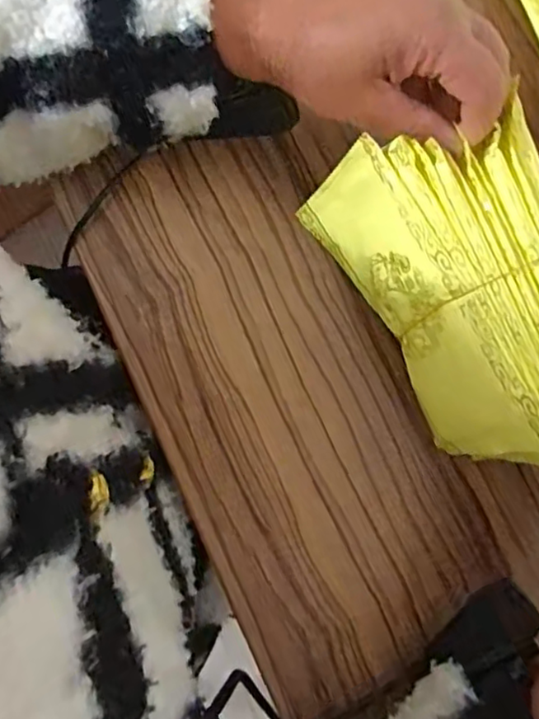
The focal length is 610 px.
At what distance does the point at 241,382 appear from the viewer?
356 mm

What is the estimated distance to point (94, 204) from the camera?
343 mm

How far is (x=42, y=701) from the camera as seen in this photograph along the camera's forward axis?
7.43 inches

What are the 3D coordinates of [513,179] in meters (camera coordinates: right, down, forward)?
(0.122, -0.091, 0.293)

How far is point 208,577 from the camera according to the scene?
0.517 m

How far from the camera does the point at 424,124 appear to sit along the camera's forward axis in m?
0.282

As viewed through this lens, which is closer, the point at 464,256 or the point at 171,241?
the point at 464,256

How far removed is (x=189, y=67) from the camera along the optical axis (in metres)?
0.262

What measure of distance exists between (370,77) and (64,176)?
0.602 ft

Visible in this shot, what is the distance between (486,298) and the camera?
28.9cm

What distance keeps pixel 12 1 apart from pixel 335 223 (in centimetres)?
19.6

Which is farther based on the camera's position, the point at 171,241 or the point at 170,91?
the point at 171,241

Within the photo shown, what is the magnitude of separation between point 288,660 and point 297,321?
185 millimetres

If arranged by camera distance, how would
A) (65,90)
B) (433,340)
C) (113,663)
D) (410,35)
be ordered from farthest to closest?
(433,340) → (65,90) → (410,35) → (113,663)

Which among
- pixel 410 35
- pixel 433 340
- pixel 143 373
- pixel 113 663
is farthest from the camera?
pixel 143 373

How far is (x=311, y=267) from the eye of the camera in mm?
364

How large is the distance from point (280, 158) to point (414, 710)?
29.4 cm

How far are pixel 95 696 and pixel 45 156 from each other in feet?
0.808

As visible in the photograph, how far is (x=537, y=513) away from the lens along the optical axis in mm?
342

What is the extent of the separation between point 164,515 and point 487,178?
0.244 m

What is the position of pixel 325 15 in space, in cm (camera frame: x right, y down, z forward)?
(2.5, -15.5, 25.3)

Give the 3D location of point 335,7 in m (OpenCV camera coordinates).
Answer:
(0.030, -0.159, 0.253)

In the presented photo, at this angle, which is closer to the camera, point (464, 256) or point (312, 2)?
point (312, 2)
